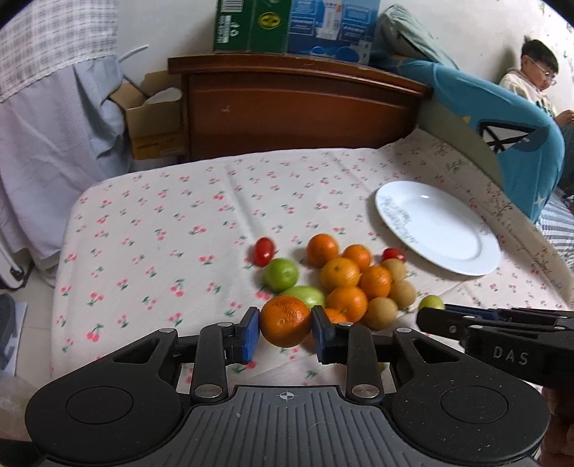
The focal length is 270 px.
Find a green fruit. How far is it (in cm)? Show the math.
Location: (282, 273)
Edges: (263, 275), (298, 275)
Apparent size = 298 - 263 = 35 px
Actual size ≈ 2.9 cm
Distance = focal length · actual size / apparent size = 270 · 2.9 / 35 = 22.4 cm
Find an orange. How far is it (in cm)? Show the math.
Location: (283, 318)
Edges: (285, 296), (285, 347)
Apparent size = 347 - 296 = 51 px
Actual size ≈ 2.8 cm
Distance = focal length · actual size / apparent size = 270 · 2.8 / 51 = 14.8 cm
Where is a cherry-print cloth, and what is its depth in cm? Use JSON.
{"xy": [156, 252], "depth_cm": 24.8}
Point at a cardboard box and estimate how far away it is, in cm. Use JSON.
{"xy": [154, 125], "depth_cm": 47.8}
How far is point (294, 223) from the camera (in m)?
0.303
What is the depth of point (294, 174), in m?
0.380
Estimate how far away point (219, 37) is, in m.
0.301
